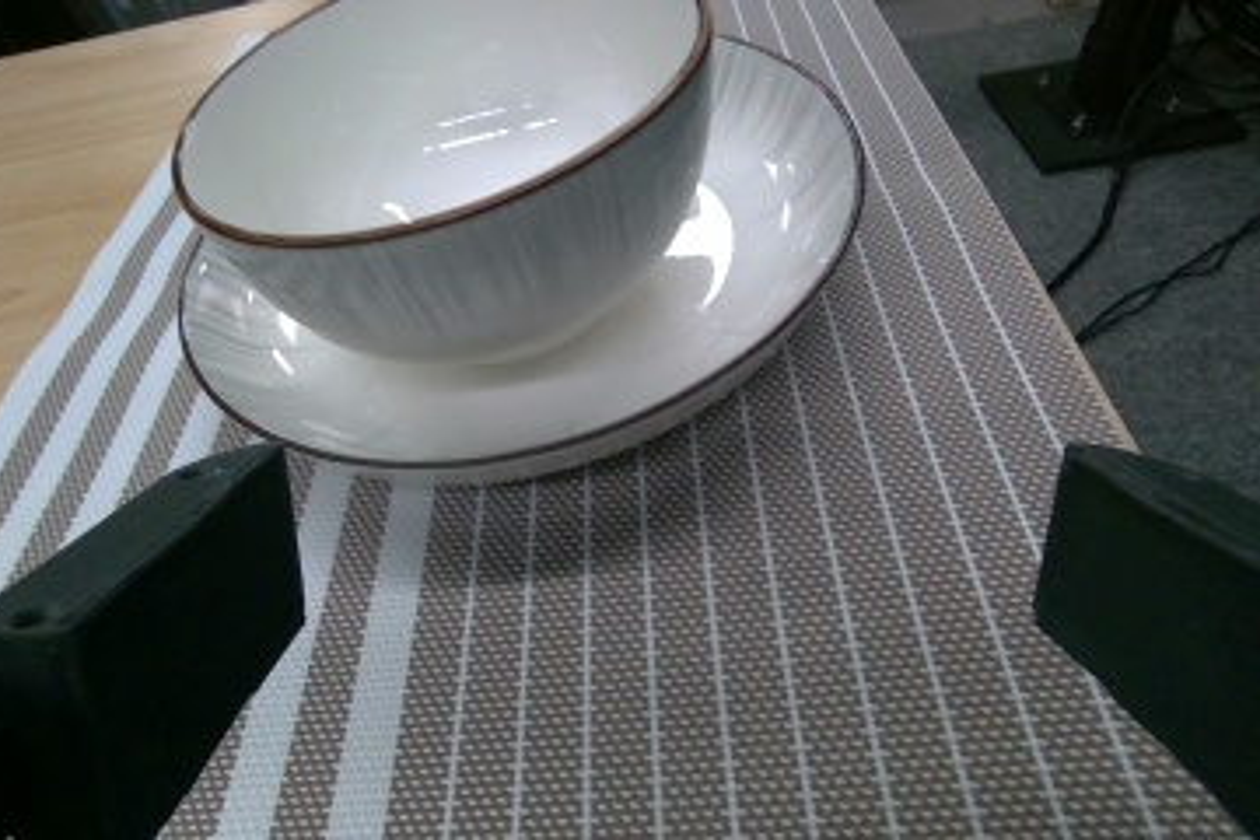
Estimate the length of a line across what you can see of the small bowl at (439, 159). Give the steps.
Actual span ≈ 10.7 cm
Edge pixels: (176, 182), (694, 182)
Span in pixels = 694 − 176 = 518 px
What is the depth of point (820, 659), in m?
0.143
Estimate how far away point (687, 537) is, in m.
0.164
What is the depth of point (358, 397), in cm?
20.0
